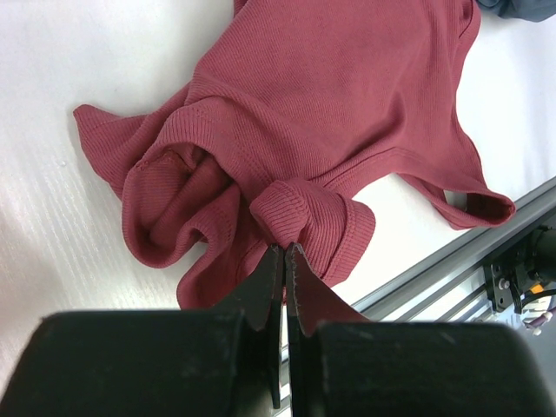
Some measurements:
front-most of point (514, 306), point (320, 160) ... Point (320, 160)
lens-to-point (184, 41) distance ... 197mm
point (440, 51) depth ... 260mm
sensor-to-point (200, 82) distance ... 172mm
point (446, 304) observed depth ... 351mm
